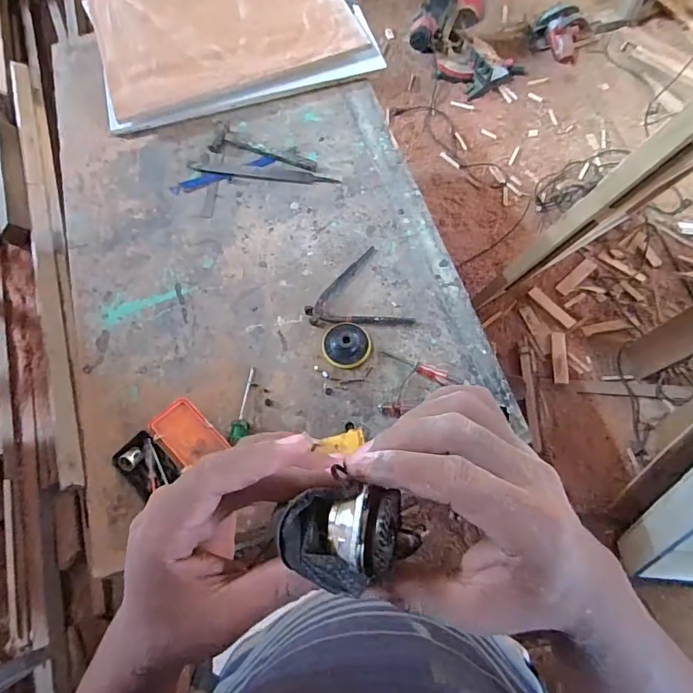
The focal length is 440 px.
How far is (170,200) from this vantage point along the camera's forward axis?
3.421ft

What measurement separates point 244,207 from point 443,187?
1323mm

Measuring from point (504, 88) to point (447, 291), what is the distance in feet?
6.38

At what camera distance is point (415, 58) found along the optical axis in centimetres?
246.8

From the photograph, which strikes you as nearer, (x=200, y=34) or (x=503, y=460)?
(x=503, y=460)

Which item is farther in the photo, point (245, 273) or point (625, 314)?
point (625, 314)

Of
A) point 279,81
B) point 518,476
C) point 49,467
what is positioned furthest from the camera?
point 49,467

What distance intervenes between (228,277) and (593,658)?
873mm

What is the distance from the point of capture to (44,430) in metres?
1.48

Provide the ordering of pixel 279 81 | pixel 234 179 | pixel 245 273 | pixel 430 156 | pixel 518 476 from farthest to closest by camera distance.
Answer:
pixel 430 156
pixel 279 81
pixel 234 179
pixel 245 273
pixel 518 476

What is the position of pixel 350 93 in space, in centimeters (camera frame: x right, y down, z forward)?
(1.0, -65.8, 115.6)

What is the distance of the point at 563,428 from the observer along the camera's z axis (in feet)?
5.05

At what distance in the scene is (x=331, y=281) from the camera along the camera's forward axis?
3.089 ft

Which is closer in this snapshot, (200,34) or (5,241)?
(200,34)

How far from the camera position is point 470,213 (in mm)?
2002

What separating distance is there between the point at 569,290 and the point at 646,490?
0.83 metres

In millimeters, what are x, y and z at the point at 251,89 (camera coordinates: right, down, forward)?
(-248, -670, 1156)

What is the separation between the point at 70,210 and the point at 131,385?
1.632ft

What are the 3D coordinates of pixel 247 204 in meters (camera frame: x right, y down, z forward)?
(-0.229, -0.330, 1.030)

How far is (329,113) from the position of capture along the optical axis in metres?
1.15

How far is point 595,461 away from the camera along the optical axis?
1497 mm

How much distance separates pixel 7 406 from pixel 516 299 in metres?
1.92

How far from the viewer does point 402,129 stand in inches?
87.26
